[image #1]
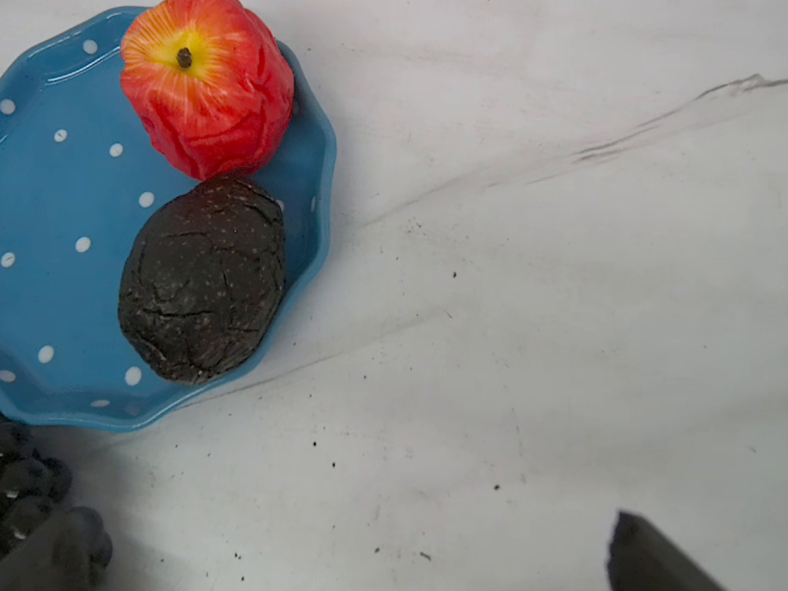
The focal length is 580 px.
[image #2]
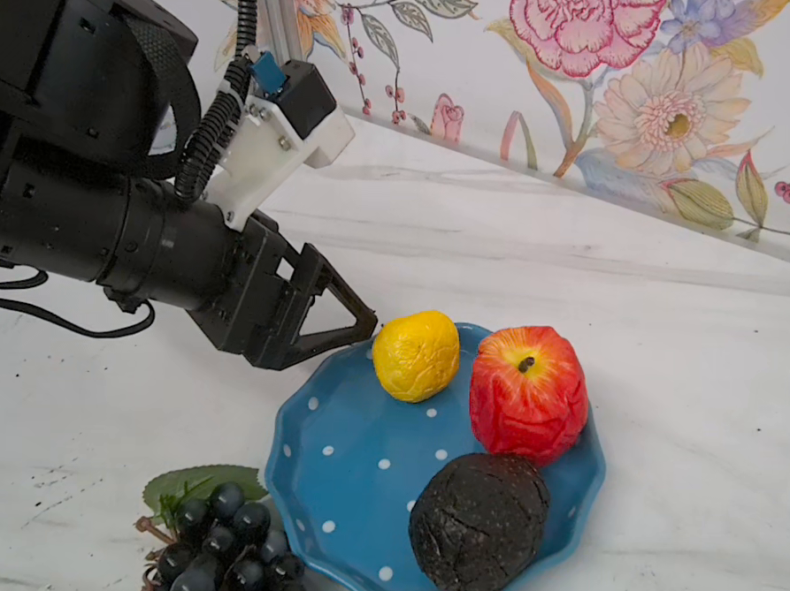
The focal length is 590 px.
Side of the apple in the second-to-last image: left.
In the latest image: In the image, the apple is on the right.
